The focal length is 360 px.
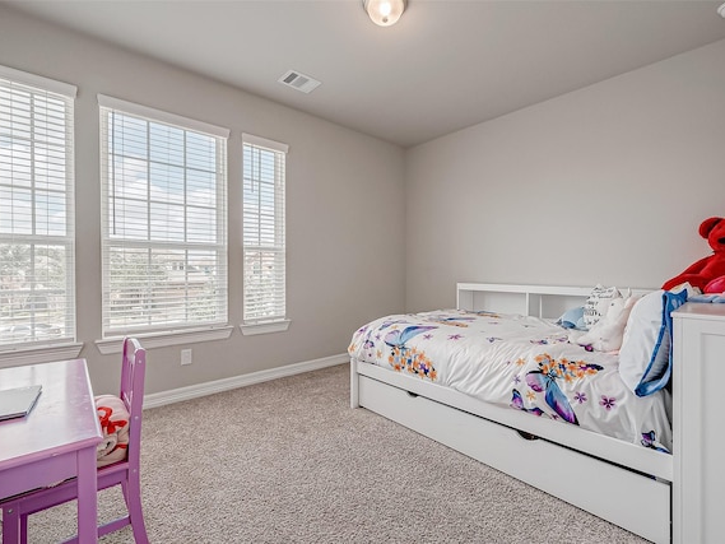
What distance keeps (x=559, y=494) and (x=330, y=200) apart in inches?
124

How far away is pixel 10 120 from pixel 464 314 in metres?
3.59

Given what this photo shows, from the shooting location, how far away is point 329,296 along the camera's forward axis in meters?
3.94

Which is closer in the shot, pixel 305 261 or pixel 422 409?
pixel 422 409

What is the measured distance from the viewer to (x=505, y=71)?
2913 millimetres

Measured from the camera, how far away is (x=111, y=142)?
2574 mm

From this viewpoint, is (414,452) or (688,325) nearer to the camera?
(688,325)

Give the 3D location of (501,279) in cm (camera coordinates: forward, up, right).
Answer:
(375, -8, 145)

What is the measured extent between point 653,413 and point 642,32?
8.21 ft

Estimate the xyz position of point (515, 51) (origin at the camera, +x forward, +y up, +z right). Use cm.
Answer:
(264, 162, 112)

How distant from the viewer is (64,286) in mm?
2386

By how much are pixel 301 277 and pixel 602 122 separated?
10.00 feet

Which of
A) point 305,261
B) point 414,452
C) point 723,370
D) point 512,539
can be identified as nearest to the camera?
point 723,370

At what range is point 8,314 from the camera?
7.16 ft

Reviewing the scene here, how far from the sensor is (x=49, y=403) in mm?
1079

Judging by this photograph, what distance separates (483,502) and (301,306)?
2.45 metres

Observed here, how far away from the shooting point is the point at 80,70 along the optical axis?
7.99ft

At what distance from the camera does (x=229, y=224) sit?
124 inches

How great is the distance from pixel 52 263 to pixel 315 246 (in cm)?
214

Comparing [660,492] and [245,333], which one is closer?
[660,492]

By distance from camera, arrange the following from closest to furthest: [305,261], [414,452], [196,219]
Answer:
1. [414,452]
2. [196,219]
3. [305,261]

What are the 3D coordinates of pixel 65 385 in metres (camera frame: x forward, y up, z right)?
(1.23, -0.40, -1.04)

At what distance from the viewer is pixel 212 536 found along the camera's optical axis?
4.75 ft
